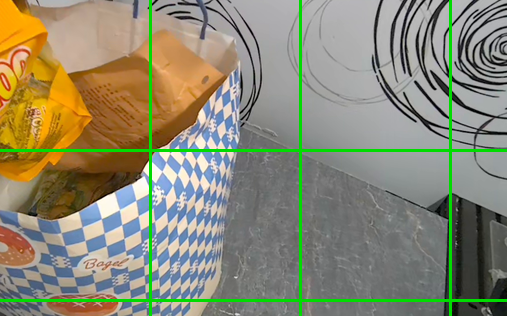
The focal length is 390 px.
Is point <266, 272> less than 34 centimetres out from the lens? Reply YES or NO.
NO
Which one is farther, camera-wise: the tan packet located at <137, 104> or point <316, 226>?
point <316, 226>
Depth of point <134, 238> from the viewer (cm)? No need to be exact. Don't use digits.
twenty-four centimetres
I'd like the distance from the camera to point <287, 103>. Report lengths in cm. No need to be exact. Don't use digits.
seventy-six centimetres
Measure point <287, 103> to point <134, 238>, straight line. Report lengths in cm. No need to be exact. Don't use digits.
fifty-six centimetres
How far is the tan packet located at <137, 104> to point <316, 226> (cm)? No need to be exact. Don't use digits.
thirty-nine centimetres
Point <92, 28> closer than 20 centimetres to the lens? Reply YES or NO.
NO
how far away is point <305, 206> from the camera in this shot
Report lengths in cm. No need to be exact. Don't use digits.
sixty-four centimetres
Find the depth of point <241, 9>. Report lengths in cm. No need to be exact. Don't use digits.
seventy centimetres
